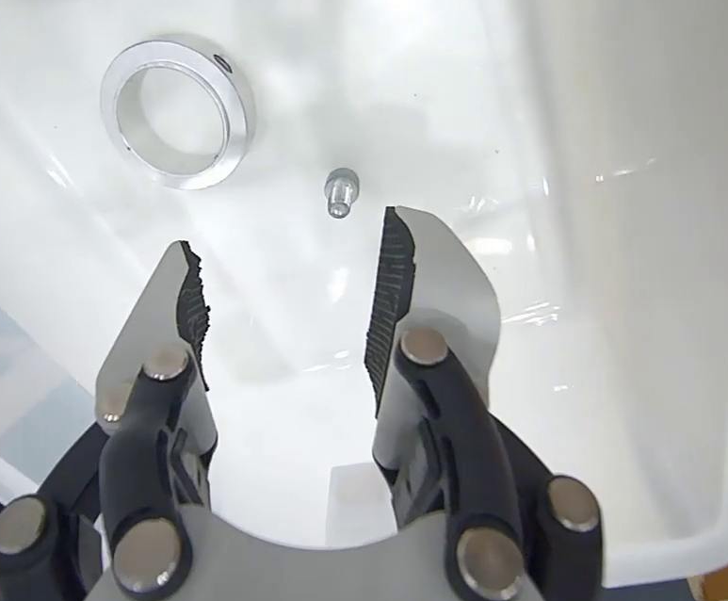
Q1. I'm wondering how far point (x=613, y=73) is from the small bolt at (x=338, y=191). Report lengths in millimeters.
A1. 92mm

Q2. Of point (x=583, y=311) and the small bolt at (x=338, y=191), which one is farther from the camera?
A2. point (x=583, y=311)

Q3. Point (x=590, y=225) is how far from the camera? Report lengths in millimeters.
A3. 171mm

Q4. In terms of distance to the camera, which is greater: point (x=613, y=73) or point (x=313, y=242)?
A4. point (x=313, y=242)

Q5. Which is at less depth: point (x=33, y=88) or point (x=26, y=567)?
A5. point (x=26, y=567)

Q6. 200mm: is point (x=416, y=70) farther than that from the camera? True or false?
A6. false

